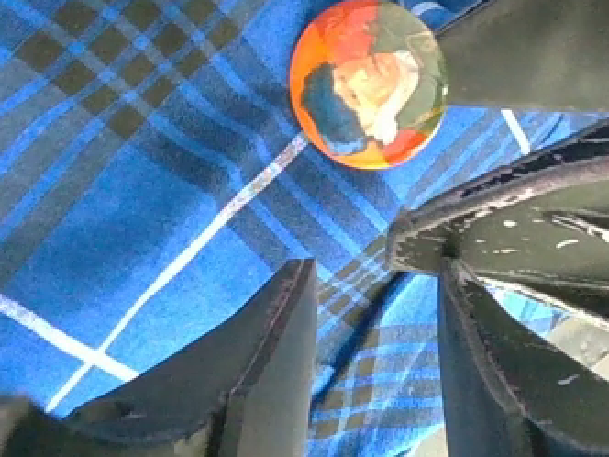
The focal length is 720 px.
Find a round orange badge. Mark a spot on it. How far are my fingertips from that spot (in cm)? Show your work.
Where the fingertips would meet: pixel (373, 275), depth ≈ 14.9 cm
Round orange badge: pixel (369, 63), depth ≈ 17.9 cm
Forward = object depth − fingertip depth = 17.9 − 14.9 = 3.0 cm
Right of the fingertips ≈ -0.1 cm
Down from the fingertips ≈ -4.9 cm
Distance = √(forward² + right² + down²) = √(3.0² + (-0.1)² + (-4.9)²) = 5.7 cm
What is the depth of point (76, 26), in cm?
14.8
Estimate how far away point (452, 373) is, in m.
0.10
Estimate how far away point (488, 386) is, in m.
0.08
